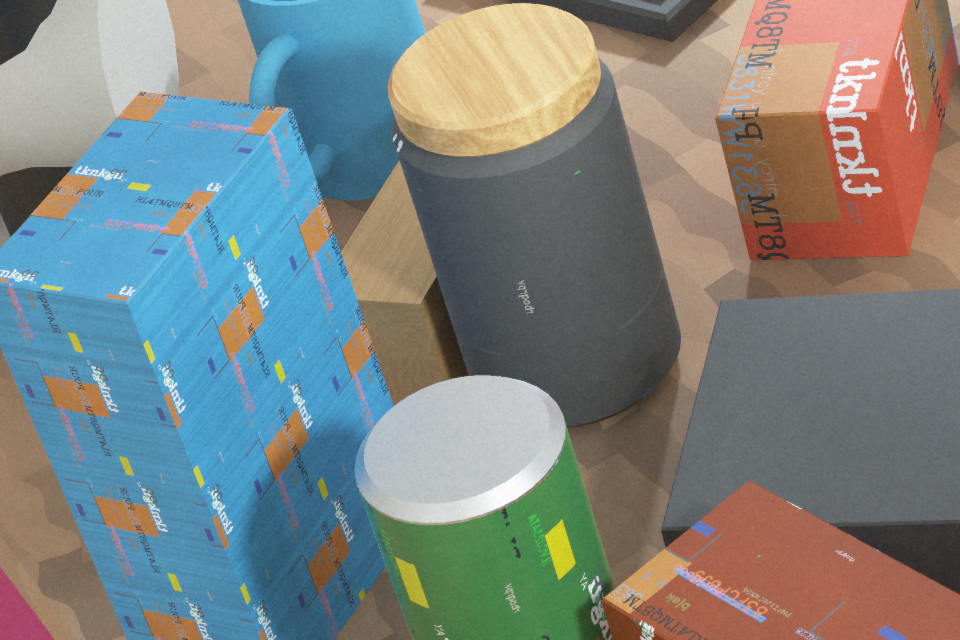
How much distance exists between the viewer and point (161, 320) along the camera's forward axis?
1008 mm

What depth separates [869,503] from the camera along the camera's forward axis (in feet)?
3.374

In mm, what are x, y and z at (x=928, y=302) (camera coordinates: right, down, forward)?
(150, -6, 1098)

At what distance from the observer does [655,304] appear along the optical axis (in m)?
1.161

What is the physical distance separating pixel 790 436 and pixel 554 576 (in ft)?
0.370

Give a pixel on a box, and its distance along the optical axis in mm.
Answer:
(835,124), 1173 mm

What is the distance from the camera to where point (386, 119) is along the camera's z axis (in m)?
1.298

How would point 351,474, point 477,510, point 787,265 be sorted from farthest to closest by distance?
point 787,265, point 351,474, point 477,510

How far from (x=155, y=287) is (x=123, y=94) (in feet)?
0.794

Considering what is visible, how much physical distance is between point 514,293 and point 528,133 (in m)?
0.065

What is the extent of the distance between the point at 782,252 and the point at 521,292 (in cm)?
13.3

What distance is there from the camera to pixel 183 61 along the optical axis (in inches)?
56.50

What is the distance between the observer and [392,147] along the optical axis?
1.306 metres

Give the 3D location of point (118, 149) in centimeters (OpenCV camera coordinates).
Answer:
(-11.7, -5.5, 106.0)

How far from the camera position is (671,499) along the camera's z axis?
1053mm

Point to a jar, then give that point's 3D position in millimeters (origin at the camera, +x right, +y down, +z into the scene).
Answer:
(534, 208), at (18, -38, 1108)

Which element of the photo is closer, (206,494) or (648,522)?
(206,494)

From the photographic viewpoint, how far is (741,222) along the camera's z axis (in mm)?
1214
